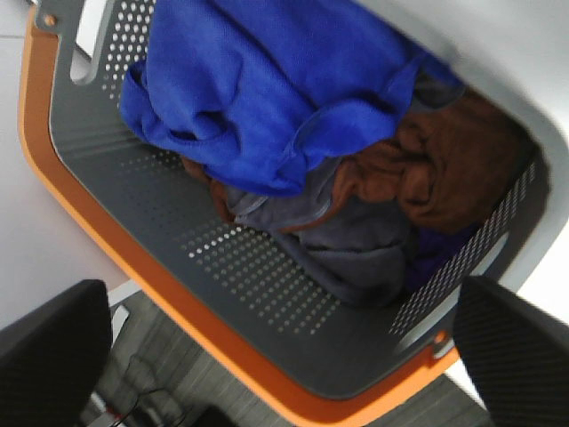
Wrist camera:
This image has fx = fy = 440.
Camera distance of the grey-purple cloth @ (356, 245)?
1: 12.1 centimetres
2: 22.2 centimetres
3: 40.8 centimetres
3

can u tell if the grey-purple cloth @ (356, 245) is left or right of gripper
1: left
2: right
2

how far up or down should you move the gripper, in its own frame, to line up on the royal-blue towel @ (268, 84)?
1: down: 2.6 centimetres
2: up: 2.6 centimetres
2

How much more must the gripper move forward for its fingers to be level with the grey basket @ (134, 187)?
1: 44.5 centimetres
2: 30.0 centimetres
2

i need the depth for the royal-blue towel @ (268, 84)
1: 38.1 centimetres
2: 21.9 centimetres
1

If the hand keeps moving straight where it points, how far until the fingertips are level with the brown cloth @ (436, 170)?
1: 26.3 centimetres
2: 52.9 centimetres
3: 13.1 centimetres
1

